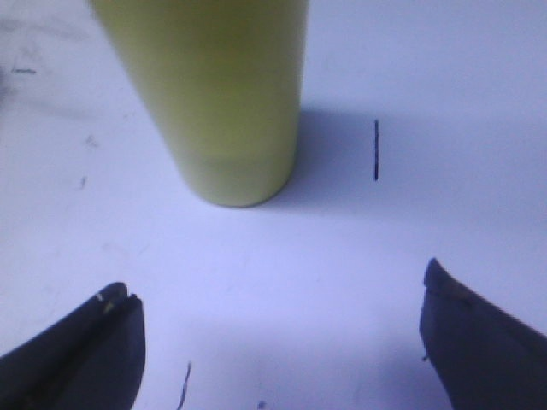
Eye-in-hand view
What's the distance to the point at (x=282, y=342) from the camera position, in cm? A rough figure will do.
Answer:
20
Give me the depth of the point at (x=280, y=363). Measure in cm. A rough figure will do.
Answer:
19
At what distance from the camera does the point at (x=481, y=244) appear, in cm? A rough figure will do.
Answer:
22
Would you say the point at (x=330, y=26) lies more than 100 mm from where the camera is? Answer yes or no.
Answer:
Yes.
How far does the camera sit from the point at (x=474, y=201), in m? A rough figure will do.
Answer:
0.23
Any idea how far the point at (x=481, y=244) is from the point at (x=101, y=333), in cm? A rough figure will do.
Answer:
19
